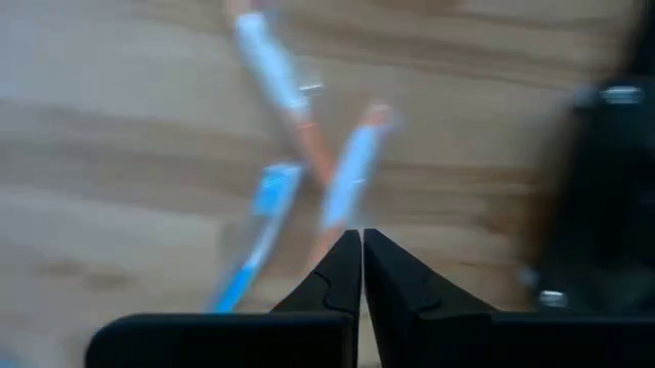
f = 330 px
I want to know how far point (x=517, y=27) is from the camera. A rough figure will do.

Approximately 7 inches

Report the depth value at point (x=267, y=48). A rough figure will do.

Approximately 7 inches

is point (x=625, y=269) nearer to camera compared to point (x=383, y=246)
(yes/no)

No

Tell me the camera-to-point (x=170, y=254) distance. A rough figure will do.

Approximately 8 inches

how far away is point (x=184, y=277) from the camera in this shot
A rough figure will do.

Approximately 8 inches

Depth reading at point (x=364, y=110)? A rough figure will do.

Approximately 7 inches

